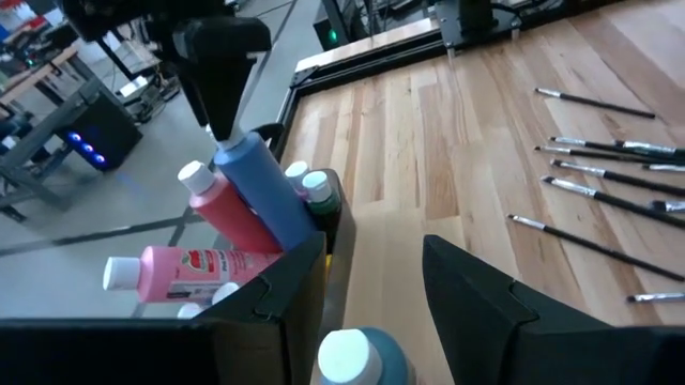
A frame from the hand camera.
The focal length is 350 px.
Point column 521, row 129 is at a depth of 17.5 in.
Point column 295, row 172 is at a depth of 14.9 in.
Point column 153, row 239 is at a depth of 82.2 in.
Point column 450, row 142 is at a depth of 18.8 in.
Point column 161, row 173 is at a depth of 103.9 in.
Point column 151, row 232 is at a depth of 84.3 in.
